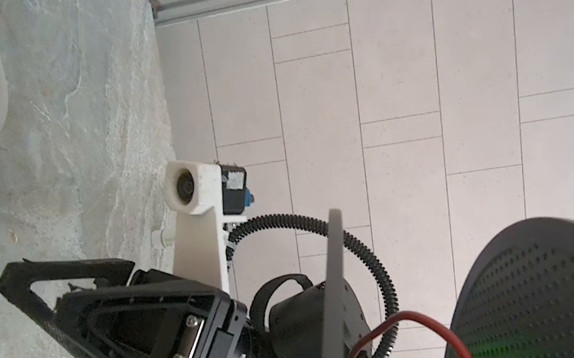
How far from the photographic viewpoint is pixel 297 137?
2.538 feet

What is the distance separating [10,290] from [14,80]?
0.271 m

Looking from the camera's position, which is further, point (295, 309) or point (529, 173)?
point (529, 173)

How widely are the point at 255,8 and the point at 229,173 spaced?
0.552m

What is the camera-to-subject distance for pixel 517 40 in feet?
2.318

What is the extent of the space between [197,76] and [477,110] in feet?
1.562

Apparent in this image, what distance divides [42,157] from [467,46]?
0.617 m

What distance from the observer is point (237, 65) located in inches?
31.17

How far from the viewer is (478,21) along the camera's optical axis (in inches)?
28.23

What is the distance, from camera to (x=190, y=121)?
80.9cm

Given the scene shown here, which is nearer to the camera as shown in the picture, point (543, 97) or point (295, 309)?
point (295, 309)

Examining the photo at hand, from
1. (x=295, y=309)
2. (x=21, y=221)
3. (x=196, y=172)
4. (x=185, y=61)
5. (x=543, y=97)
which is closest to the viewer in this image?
(x=196, y=172)

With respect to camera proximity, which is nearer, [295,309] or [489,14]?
[295,309]

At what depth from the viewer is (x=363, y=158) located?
2.469 ft

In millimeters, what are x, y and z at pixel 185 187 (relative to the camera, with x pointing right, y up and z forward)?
(-64, -7, 289)

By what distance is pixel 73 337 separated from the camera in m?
0.204

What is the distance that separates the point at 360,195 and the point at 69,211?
44.9 centimetres

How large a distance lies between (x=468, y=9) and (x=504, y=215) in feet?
1.035

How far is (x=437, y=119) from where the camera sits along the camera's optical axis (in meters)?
0.730

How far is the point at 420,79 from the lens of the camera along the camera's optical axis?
0.734 m

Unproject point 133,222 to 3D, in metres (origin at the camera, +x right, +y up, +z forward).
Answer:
(-0.199, -0.057, 0.588)

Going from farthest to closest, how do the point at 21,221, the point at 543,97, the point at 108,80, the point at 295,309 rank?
the point at 543,97 > the point at 108,80 > the point at 21,221 > the point at 295,309

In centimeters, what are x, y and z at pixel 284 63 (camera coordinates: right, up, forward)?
(-0.2, 17.5, 77.6)
